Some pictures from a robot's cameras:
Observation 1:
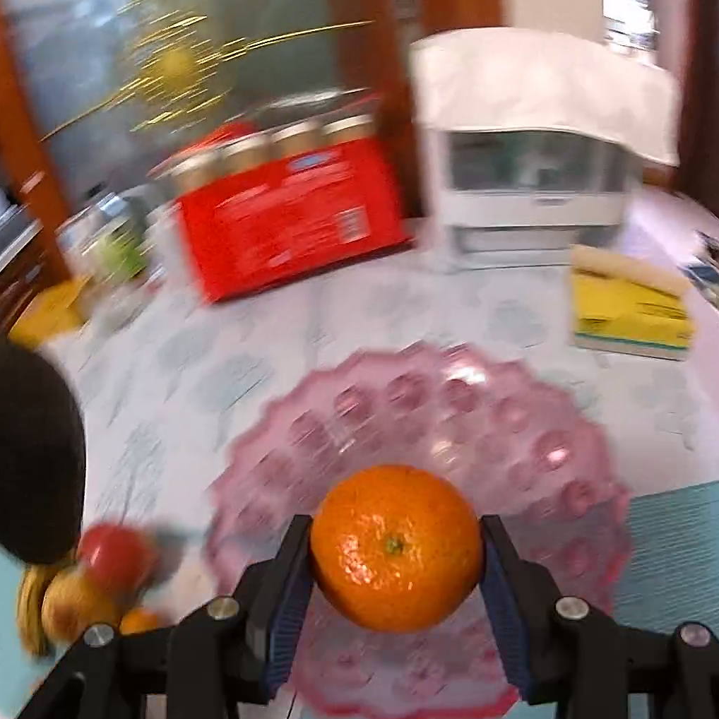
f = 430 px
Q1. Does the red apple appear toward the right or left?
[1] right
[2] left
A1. 2

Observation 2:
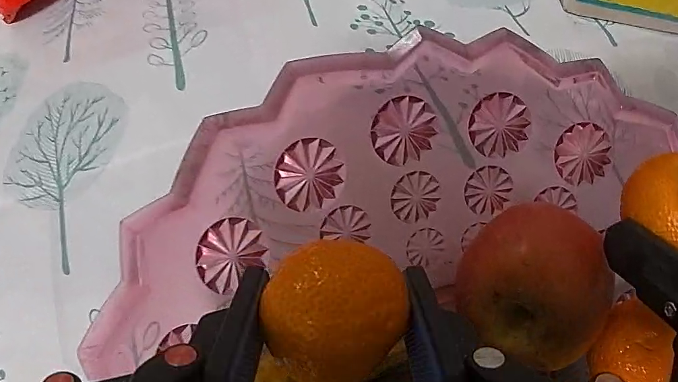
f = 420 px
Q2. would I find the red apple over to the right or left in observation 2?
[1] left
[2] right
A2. 2

